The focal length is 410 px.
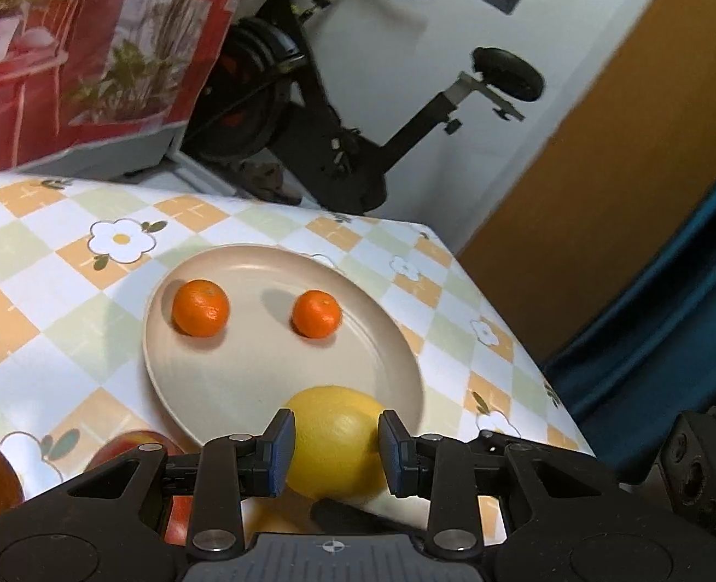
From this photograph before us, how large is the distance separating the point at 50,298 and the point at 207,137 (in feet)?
3.91

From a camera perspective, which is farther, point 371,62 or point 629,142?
point 371,62

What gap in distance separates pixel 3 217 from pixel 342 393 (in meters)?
0.30

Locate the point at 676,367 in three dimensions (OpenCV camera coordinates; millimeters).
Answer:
(546, 116, 533)

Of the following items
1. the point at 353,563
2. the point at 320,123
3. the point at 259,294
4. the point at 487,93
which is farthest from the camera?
the point at 320,123

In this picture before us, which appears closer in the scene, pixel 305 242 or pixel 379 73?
pixel 305 242

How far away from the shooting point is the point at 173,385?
21.2cm

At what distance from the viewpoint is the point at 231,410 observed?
8.96 inches

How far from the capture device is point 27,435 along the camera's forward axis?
0.15 meters

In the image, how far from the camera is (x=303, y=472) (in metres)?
0.14

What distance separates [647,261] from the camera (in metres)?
0.69

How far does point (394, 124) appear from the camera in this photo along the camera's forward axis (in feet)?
4.30

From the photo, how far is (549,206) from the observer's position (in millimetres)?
734

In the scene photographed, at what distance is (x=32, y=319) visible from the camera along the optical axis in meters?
0.20

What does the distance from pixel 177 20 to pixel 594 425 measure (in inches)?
50.45

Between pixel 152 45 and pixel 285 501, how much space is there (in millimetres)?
1031

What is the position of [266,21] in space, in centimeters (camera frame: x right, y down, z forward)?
(-25.9, -82.4, 102.3)

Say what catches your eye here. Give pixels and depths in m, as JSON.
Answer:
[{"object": "beige plate", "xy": [210, 391], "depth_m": 0.229}, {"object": "big yellow citrus", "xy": [336, 443], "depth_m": 0.140}, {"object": "exercise bike", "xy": [315, 140], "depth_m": 1.159}]
